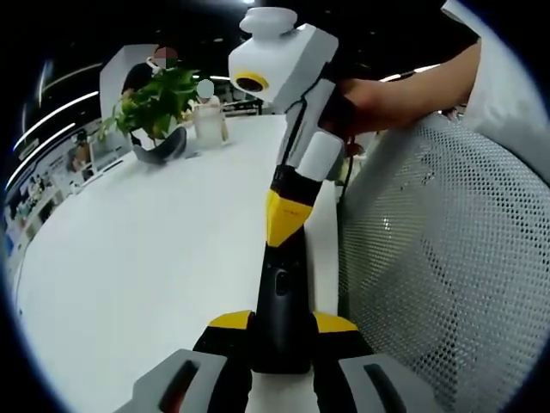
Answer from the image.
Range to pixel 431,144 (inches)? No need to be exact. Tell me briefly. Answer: Roughly 4 inches.
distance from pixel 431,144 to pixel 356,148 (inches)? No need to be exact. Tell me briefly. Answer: That's roughly 3 inches.
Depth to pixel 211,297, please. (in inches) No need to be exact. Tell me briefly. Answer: 5 inches or so.
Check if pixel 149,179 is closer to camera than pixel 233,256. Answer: no
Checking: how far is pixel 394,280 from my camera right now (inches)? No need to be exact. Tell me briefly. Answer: Looks like 5 inches.
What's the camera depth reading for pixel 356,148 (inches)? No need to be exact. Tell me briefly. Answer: The depth is 6 inches.
